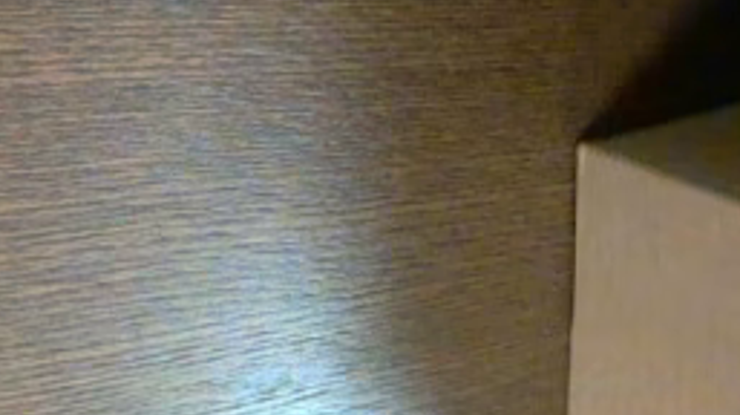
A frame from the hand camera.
Between the spot at pixel (289, 90) and the spot at pixel (588, 240), how far is it, in mm? Roughly is fine. Answer in a sentence.
The estimated distance from the spot at pixel (289, 90) to the spot at pixel (588, 240) is 81 millimetres.
the spot at pixel (675, 353) further than 100 millimetres from cam
Yes.
Which is farther away in this picture, the spot at pixel (315, 165) or the spot at pixel (588, 240)? Answer in a sentence.
Of the spot at pixel (315, 165) and the spot at pixel (588, 240), the one with the larger depth is the spot at pixel (588, 240).
How much distance lies between the spot at pixel (565, 393) and the spot at pixel (675, 353), point to point, in mm? Roughly is fine. Answer in a sentence.
The actual distance between the spot at pixel (565, 393) and the spot at pixel (675, 353) is close to 39 millimetres.
The spot at pixel (565, 393) and the spot at pixel (274, 125): which one is nearer to the camera? Answer in a sentence.
Looking at the spot at pixel (565, 393) and the spot at pixel (274, 125), what sits nearer the lens is the spot at pixel (274, 125).
